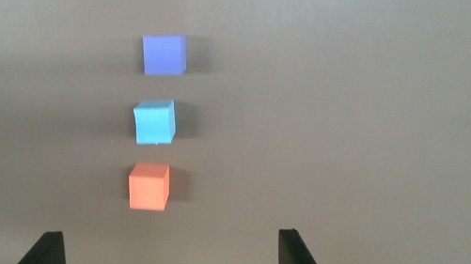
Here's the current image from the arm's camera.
<question>How much farther forward along the tool axis is the blue block located at [154, 116] than the fingertips? Say it as you would aloud.</question>
<answer>four hundred thirty-six millimetres</answer>
<question>right of the claw: the blue block located at [154, 116]? Answer yes or no.</question>
<answer>no</answer>
